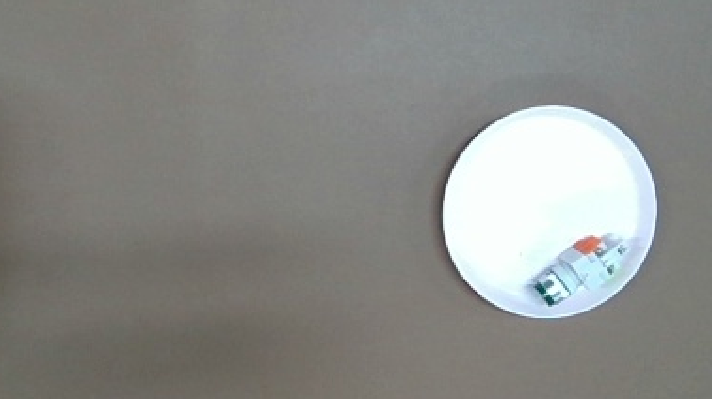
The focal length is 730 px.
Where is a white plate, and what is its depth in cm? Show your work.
Location: (532, 183)
Edges: (441, 212), (656, 212)
Size in pixels = 656 - 441 = 215 px
Physical size ≈ 18.6 cm
Distance = focal length * physical size / size in pixels = 730 * 18.6 / 215 = 63.2 cm
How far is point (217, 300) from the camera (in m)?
0.656
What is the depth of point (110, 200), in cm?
65.0
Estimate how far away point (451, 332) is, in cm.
65.4
